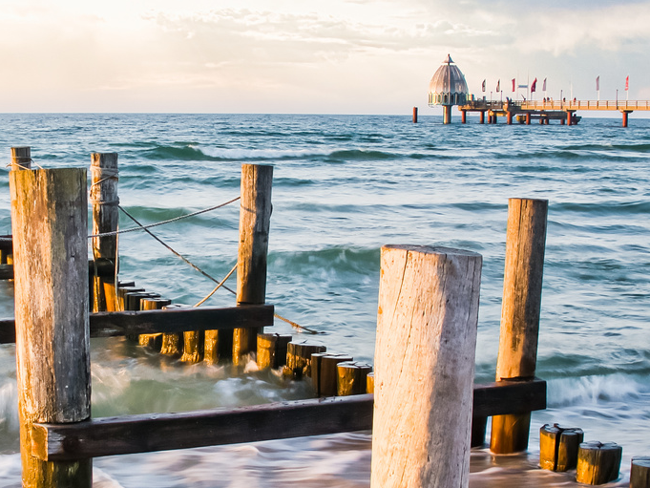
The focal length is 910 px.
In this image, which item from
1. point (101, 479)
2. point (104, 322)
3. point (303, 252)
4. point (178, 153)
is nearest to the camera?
point (101, 479)

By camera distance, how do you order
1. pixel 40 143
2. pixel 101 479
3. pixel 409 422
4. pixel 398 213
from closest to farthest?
1. pixel 409 422
2. pixel 101 479
3. pixel 398 213
4. pixel 40 143

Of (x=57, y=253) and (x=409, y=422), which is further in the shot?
(x=57, y=253)

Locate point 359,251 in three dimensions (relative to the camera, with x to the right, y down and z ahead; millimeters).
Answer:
(543, 141, 15789)

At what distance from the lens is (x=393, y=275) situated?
99.0 inches

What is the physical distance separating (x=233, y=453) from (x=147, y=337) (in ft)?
9.96

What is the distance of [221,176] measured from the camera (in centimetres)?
3208

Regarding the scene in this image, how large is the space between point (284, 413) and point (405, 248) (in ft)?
6.41

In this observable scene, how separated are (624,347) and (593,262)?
19.4 feet

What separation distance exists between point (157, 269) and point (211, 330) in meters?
7.14

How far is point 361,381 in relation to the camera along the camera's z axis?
602 cm

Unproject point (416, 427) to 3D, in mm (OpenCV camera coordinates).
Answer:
(240, 496, 2512)

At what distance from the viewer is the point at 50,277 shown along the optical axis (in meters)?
3.91

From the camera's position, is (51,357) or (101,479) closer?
(51,357)

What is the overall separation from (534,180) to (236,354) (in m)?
26.3

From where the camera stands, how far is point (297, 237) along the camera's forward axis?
18.0m

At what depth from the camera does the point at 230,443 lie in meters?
4.29

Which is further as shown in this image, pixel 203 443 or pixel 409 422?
pixel 203 443

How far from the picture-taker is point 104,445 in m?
4.03

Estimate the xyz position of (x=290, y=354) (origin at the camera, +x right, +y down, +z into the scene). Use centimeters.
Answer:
(-27, 85, 696)

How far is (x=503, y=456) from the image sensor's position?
5.88 meters

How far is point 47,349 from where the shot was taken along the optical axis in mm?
3942

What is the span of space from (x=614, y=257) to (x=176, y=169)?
2113 cm
